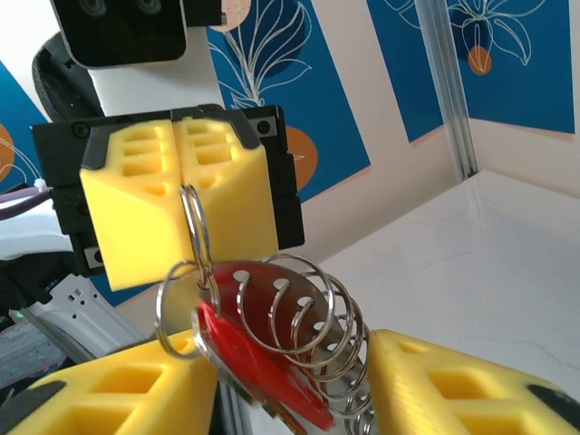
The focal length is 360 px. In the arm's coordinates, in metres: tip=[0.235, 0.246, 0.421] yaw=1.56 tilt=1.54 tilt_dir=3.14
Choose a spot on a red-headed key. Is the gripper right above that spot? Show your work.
Red-headed key: at (258, 362)
Where the gripper would land: (293, 344)
Error right in the image ~ -0.003 m
Error up in the image ~ -0.014 m
Image right, in the arm's axes = (cos(yaw), sin(yaw)) = (cos(1.56), sin(1.56)) = (0.011, 1.000)
Image up, in the arm's axes = (-sin(yaw), cos(yaw)) = (-1.000, 0.011)
Move = error right * image right + error up * image up = -0.003 * (0.011, 1.000) + (-0.014) * (-1.000, 0.011) = (0.014, -0.003) m
New position = tip + move = (0.235, 0.246) + (0.014, -0.003) = (0.249, 0.243) m
Distance to move = sqrt(0.014**2 + (-0.003)**2) = 0.014 m
Lined up (within 0.02 m)? 0.014 < 0.02, so yes
